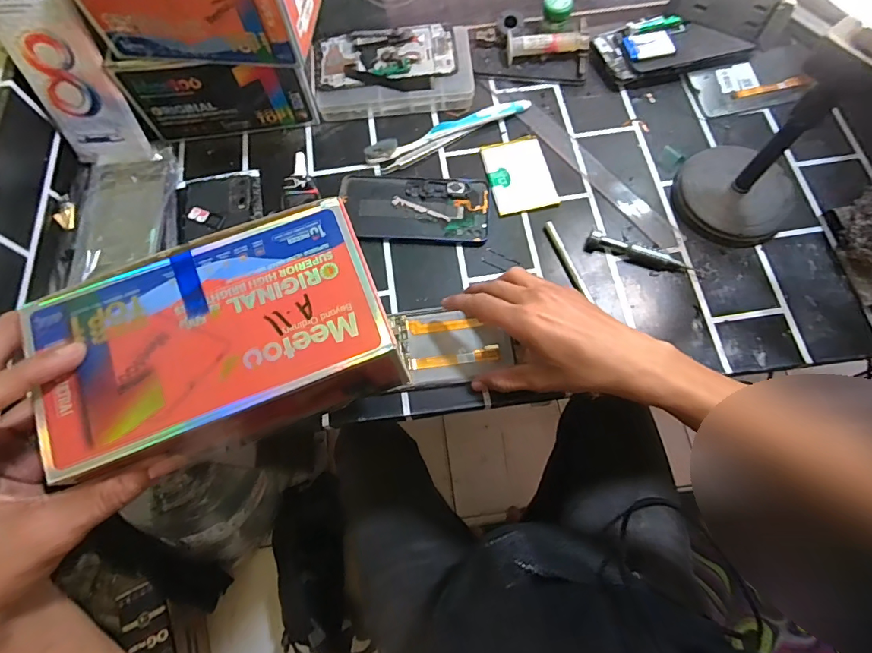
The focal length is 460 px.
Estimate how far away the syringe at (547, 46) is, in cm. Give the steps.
Edges: (505, 49), (589, 45)
True size across the view ≈ 9.3 cm
Size in pixels = √((589 - 505)² + (49 - 45)²) = 84 px
Depth = focal length × true size / size in pixels = 460 × 9.3 / 84 = 50.9 cm
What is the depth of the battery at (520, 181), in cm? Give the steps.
Edges: (509, 141), (529, 211)
True size across the view ≈ 7.4 cm
Size in pixels = √((529 - 509)² + (211 - 141)²) = 73 px
Depth = focal length × true size / size in pixels = 460 × 7.4 / 73 = 46.6 cm
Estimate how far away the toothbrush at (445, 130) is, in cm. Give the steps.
Edges: (365, 158), (530, 106)
True size across the view ≈ 18.4 cm
Size in pixels = √((530 - 365)² + (158 - 106)²) = 173 px
Depth = focal length × true size / size in pixels = 460 × 18.4 / 173 = 48.9 cm
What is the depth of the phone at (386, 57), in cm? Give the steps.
Edges: (315, 68), (455, 53)
True size across the view ≈ 15.4 cm
Size in pixels = √((455 - 315)² + (68 - 53)²) = 141 px
Depth = focal length × true size / size in pixels = 460 × 15.4 / 141 = 50.2 cm
